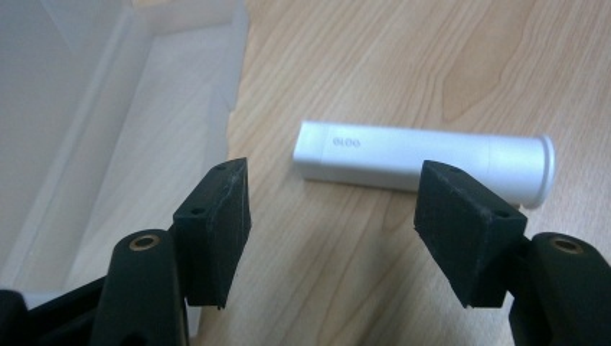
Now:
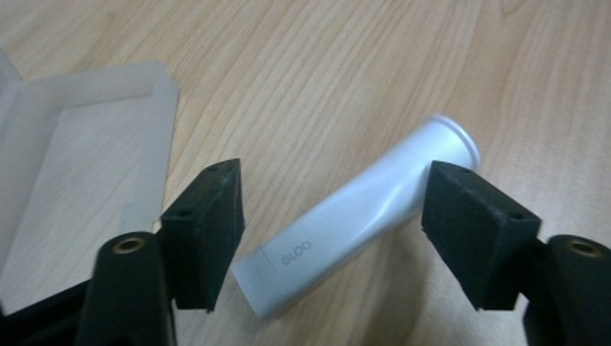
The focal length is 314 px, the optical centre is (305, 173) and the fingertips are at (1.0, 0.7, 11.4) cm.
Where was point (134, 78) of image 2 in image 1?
[216, 8]
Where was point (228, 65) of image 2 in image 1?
[290, 1]
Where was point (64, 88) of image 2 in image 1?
[161, 16]
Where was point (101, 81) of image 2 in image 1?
[190, 9]
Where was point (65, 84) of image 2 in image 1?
[163, 12]
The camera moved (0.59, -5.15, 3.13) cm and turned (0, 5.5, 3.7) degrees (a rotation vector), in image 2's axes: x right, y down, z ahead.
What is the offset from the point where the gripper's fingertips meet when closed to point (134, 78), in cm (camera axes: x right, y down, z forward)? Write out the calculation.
Same point in image 1: (216, 8)
Lens distortion: small
Without the rotation = (216, 8) rotated by (0, -5.5, -3.7) degrees = (171, 10)
Parallax in y = 10 − 78 = -68 px
Pixels from centre = 10 − 173 = -163 px
Depth = (focal length × move down − pixels from centre × move ahead) / parallax = (314 × (-5.15) − (-163) × 3.13) / (-68) = (-1617.1 − (-510.19)) / (-68) = -1106.91 / (-68) = 16.3 cm
Right of the camera = (x − centre x) × depth / focal length = (134 − 305) × 16.3 / 314 = -8.9 cm
Down from the camera = (y − centre y) × depth / focal length = (78 − 173) × 16.3 / 314 = -4.9 cm
From the fingertips = (right, down, depth) − fingertips = (-8.9, -4.9, 16.3) − (1.0, 0.7, 11.4) = (-9.9, -5.6, 4.9) cm
Would closing now pinch that exact spot? no
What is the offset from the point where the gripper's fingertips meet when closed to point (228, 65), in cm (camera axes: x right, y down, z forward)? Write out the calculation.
Same point in image 1: (290, 1)
Lens distortion: small
Without the rotation = (290, 1) rotated by (0, -5.5, -3.7) degrees = (248, 1)
Parallax in y = 1 − 65 = -64 px
Pixels from centre = 1 − 173 = -172 px
Depth = (focal length × move down − pixels from centre × move ahead) / parallax = (314 × (-5.15) − (-172) × 3.13) / (-64) = (-1617.1 − (-538.36)) / (-64) = -1078.74 / (-64) = 16.9 cm
Right of the camera = (x − centre x) × depth / focal length = (228 − 305) × 16.9 / 314 = -4.1 cm
Down from the camera = (y − centre y) × depth / focal length = (65 − 173) × 16.9 / 314 = -5.8 cm
From the fingertips = (right, down, depth) − fingertips = (-4.1, -5.8, 16.9) − (1.0, 0.7, 11.4) = (-5.1, -6.5, 5.5) cm
Would closing now pinch that exact spot? no
